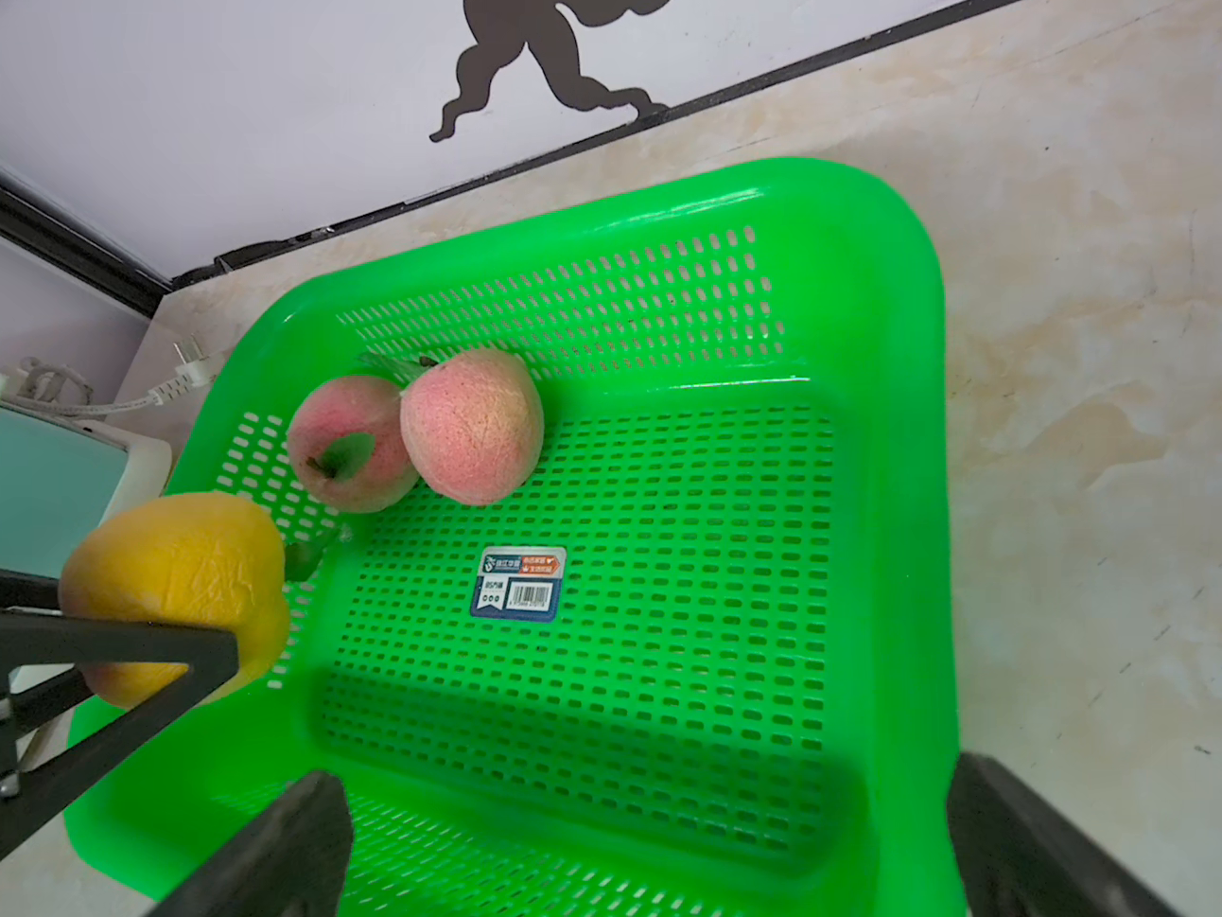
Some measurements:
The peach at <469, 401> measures 7 cm across.
